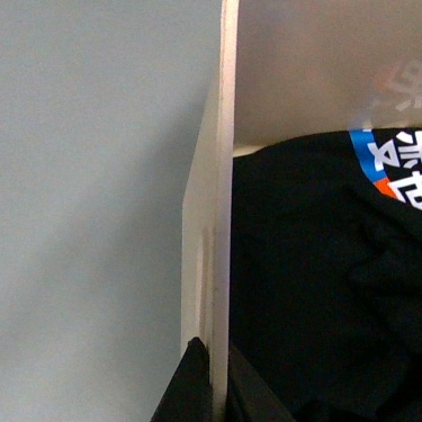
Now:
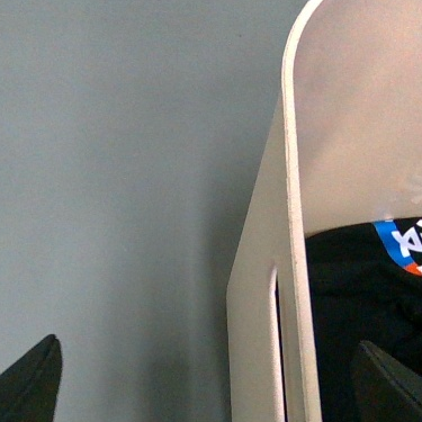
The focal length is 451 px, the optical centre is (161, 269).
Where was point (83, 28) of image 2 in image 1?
out of view
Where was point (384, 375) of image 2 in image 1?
on the gripper
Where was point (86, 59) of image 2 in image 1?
out of view
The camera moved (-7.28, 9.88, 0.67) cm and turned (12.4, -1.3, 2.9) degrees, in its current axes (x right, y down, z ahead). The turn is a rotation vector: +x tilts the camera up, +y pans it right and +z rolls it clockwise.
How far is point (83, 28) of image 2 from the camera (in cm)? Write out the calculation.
In image 1: out of view, so can't triangulate
Depth ≈ 42.9 cm
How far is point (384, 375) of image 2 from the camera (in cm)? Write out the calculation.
In image 1: it moves with the camera, so can't triangulate
Depth ≈ 8.8 cm
